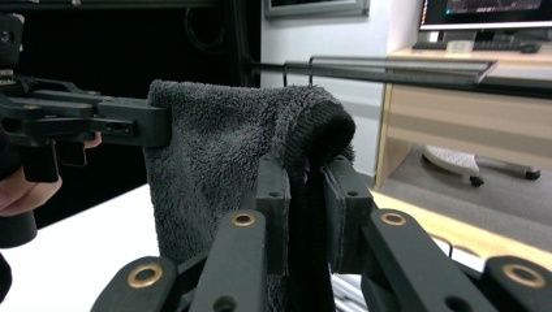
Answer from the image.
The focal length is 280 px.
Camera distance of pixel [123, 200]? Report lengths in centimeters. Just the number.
55.8

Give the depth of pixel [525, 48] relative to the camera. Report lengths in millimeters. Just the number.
1158

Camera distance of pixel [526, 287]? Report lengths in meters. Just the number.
0.049

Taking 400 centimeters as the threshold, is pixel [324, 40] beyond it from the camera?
no

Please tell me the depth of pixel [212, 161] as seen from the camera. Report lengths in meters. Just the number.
0.149

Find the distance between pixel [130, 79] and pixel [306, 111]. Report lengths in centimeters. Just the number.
144.1

